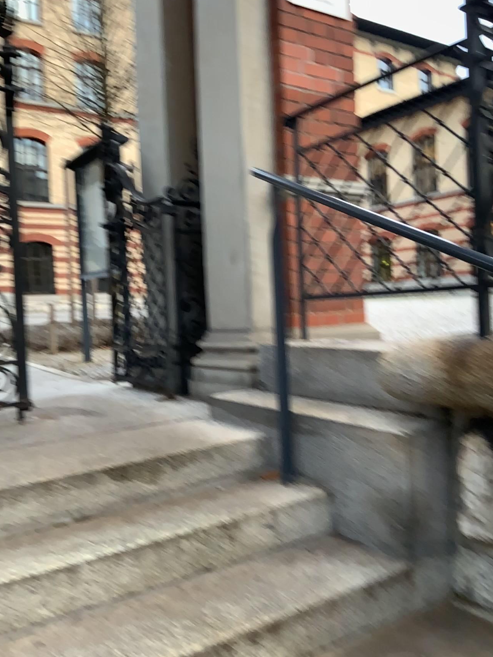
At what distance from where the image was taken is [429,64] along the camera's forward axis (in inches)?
84.9

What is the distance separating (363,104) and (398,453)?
5.63 feet

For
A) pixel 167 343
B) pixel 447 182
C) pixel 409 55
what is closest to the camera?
pixel 447 182

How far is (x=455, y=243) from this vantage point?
202 centimetres

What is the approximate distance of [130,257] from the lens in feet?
12.5

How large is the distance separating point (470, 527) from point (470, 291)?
2.46 ft

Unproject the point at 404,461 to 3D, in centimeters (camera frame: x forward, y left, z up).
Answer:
(186, -47, -40)

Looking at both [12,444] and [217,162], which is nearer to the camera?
[12,444]

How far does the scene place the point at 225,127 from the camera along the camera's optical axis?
3.04 metres

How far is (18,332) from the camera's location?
2.87 m

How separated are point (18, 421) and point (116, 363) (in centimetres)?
119

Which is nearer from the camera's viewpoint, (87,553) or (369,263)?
(87,553)

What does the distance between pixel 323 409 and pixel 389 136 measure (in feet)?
3.49

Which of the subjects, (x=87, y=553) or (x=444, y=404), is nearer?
(x=87, y=553)

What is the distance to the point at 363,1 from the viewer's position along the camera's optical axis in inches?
125

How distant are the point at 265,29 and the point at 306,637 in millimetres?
2662

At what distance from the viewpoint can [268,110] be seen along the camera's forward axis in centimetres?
300

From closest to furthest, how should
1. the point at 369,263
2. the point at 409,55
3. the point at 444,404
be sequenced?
1. the point at 444,404
2. the point at 409,55
3. the point at 369,263

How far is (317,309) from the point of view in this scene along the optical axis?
9.98 feet

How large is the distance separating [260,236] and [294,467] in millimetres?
1192

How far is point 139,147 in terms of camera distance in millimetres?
3738

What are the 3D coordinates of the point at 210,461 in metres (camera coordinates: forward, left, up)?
(2.23, 0.13, -0.48)

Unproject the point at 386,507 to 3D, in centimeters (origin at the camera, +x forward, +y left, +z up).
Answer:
(188, -42, -54)
